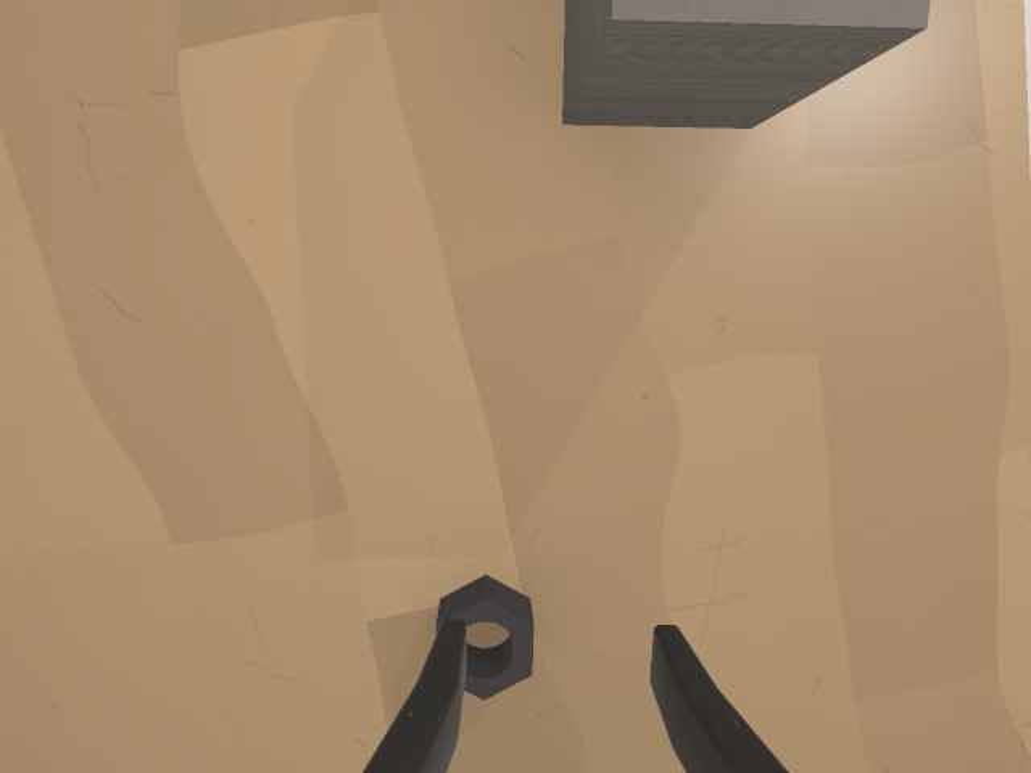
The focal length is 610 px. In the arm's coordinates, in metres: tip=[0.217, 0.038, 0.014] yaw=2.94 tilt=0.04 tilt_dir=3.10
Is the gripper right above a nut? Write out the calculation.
Nut: at (500, 657)
Going straight down, the gripper lands at: (534, 519)
Gap right in the picture ~ -0.008 m
Gap up in the picture ~ -0.038 m
Picture right, in the arm's axes = (cos(yaw), sin(yaw)) = (cos(2.94), sin(2.94)) = (-0.980, 0.200)
Picture up, in the arm's axes = (-sin(yaw), cos(yaw)) = (-0.200, -0.980)
Move = gap right * picture right + gap up * picture up = -0.008 * (-0.980, 0.200) + (-0.038) * (-0.200, -0.980) = (0.015, 0.036) m
New position = tip + move = (0.217, 0.038) + (0.015, 0.036) = (0.232, 0.074) m
Distance to move = sqrt(0.015**2 + 0.036**2) = 0.039 m
Lined up (within 0.02 m)? 0.039 >= 0.02, so no
